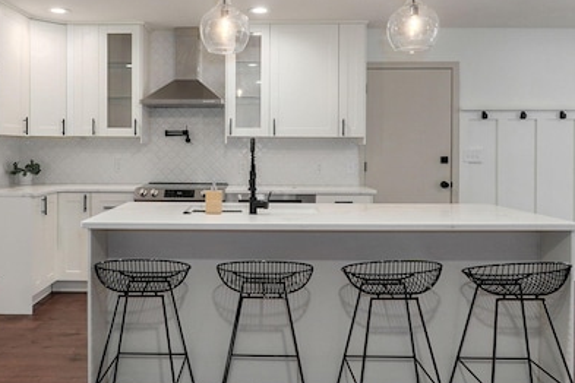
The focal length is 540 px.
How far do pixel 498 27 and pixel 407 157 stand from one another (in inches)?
58.5

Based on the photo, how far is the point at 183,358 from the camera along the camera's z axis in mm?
2819

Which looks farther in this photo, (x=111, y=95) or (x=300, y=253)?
(x=111, y=95)

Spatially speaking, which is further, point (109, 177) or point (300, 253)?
point (109, 177)

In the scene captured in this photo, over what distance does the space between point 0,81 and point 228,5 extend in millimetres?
2262

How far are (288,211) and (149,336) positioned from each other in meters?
0.98

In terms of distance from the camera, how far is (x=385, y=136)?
5220 mm

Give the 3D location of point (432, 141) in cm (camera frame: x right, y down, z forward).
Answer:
(137, -49, 524)

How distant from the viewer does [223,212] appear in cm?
286

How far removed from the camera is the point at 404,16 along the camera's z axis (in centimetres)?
292

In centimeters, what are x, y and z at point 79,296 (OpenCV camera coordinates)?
(-180, 90, 455)

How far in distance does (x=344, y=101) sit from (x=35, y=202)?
274 cm

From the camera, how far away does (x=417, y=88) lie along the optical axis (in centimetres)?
520

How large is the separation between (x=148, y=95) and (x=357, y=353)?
122 inches

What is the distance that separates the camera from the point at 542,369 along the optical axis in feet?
9.43

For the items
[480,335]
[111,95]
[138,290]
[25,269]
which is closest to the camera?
[138,290]

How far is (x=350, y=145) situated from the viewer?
5.19m

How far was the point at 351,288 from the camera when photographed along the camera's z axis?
9.25ft

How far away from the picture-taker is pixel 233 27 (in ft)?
9.22

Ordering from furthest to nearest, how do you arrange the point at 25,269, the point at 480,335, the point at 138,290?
the point at 25,269, the point at 480,335, the point at 138,290

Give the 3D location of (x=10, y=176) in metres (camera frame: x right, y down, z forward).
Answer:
(-2.57, -0.14, 4.77)

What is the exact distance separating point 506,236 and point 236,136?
2670 millimetres
